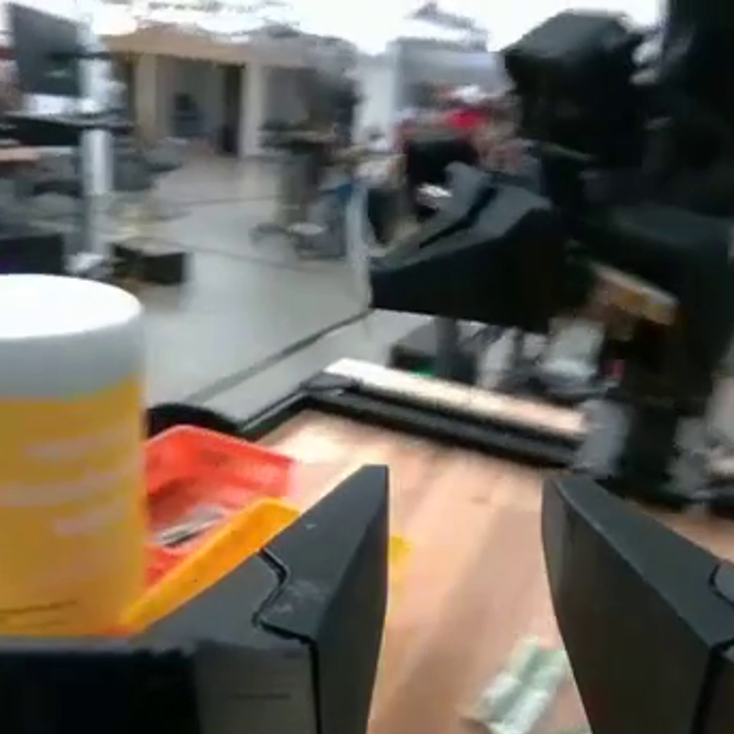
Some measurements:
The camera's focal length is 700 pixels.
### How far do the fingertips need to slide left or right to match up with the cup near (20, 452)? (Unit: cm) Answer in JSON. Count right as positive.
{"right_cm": -17.6}

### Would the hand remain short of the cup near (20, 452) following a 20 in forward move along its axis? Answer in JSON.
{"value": false}

